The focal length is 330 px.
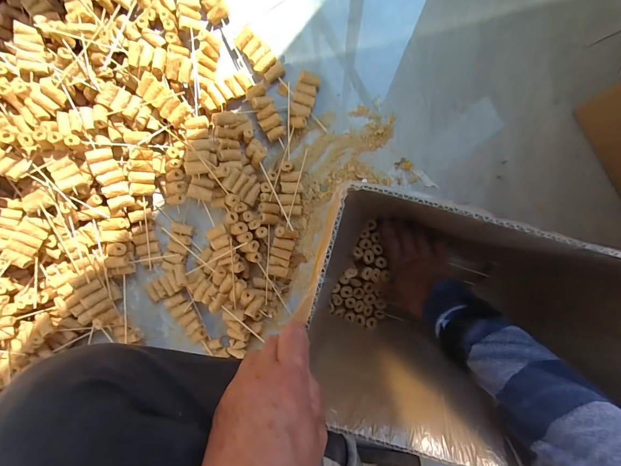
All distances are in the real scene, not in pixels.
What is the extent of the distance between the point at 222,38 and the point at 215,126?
0.177 meters

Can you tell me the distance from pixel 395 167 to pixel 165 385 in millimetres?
480

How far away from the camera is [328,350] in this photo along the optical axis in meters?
0.377

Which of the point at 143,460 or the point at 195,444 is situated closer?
the point at 143,460

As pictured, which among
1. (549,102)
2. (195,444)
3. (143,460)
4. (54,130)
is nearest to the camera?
(143,460)

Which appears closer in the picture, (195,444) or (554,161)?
(195,444)

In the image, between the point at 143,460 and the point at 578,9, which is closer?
the point at 143,460

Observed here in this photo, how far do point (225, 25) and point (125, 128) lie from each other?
9.75 inches

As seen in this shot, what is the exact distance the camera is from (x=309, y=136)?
1.897ft

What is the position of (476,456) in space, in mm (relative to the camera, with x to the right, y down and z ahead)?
(135, 183, 267)

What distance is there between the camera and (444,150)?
0.571 metres

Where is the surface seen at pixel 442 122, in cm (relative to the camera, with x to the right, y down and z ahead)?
(22.5, -18.8, 56.7)

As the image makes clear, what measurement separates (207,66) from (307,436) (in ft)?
1.892

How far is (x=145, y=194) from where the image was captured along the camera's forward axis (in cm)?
55.0

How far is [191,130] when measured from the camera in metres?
0.525

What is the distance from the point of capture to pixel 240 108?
1.934ft

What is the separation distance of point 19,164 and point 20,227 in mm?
101

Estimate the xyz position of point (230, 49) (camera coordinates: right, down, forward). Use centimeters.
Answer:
(-14.1, -32.3, 58.6)

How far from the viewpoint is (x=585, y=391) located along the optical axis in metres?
0.256

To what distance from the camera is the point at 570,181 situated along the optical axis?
56.4 centimetres

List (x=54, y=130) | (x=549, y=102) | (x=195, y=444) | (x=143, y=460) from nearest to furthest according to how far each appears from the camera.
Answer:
(x=143, y=460)
(x=195, y=444)
(x=54, y=130)
(x=549, y=102)

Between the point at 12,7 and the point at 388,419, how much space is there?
0.828 meters

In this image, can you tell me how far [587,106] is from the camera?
530 millimetres
